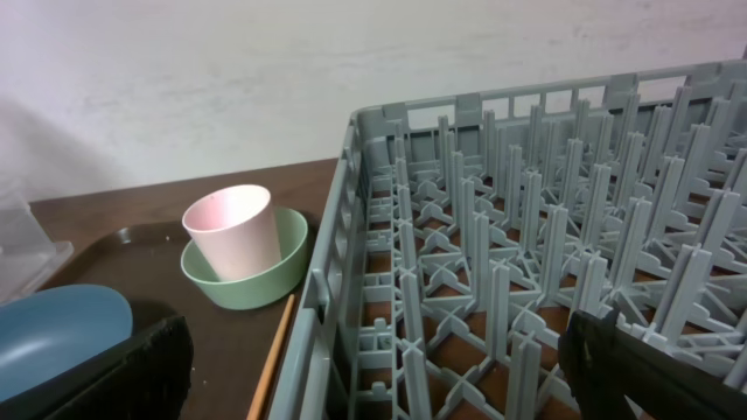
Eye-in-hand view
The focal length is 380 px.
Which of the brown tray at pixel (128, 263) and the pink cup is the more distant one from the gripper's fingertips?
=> brown tray
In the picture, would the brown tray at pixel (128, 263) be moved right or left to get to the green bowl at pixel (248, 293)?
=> right
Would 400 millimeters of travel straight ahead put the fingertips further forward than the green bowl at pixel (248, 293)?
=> Yes
